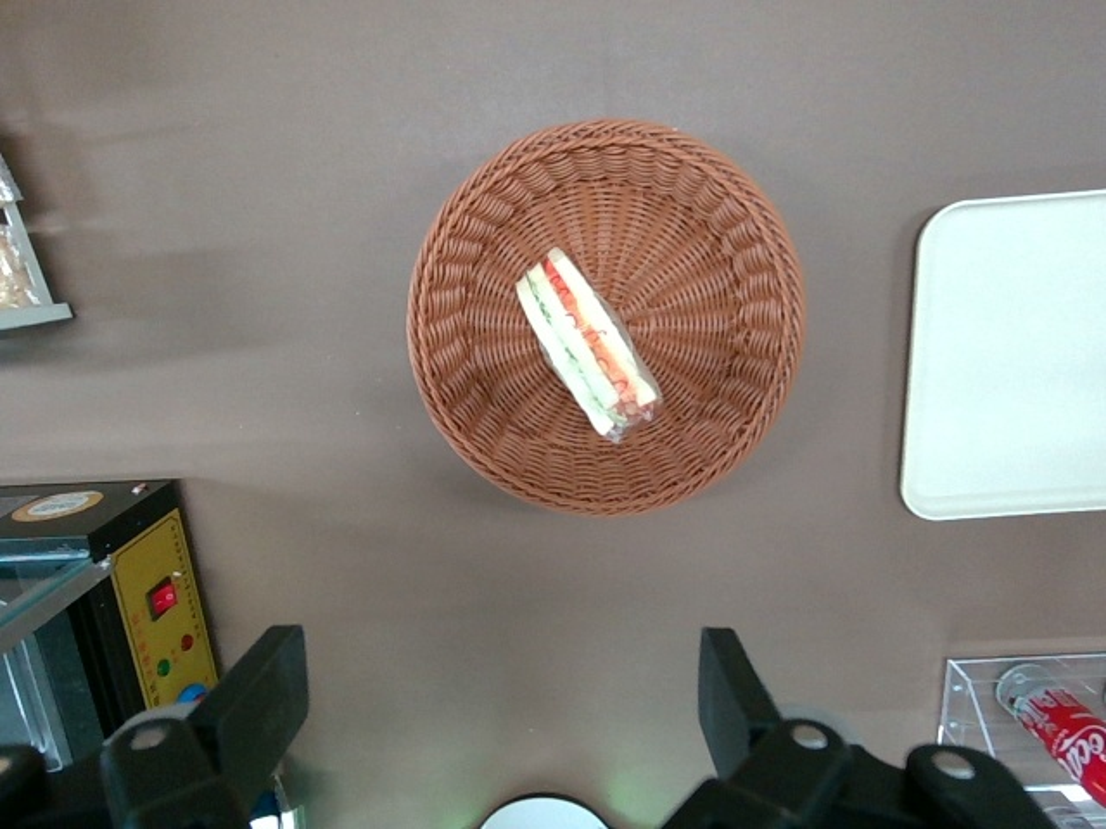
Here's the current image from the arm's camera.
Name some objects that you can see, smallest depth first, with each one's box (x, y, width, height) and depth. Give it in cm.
1. wrapped sandwich: [515, 249, 147, 193], 46.7 cm
2. black and yellow machine: [0, 480, 218, 289], 48.8 cm
3. brown wicker basket: [408, 121, 396, 394], 52.3 cm
4. clear plastic package: [0, 225, 41, 84], 53.4 cm
5. red soda bottle: [995, 663, 111, 144], 55.3 cm
6. white tray: [900, 190, 206, 330], 56.1 cm
7. clear plastic container: [937, 653, 169, 176], 64.5 cm

